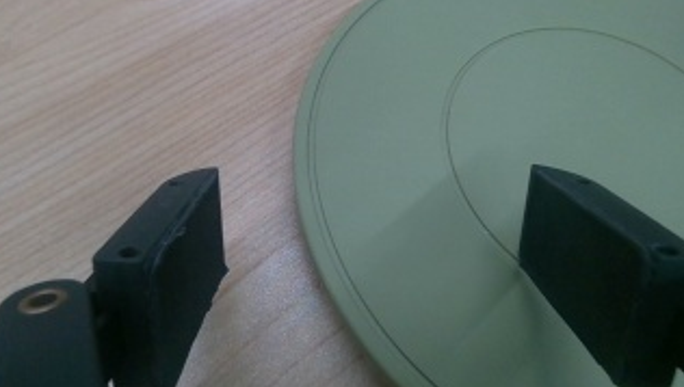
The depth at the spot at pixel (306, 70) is 14.5 cm.
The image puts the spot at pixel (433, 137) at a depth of 10.6 cm.
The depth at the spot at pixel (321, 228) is 10.8 cm.
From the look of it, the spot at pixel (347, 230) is 9.9 cm from the camera.
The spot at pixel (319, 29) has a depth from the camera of 15.2 cm.
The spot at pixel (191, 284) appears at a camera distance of 7.9 cm.
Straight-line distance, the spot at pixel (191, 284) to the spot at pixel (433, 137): 6.0 cm.
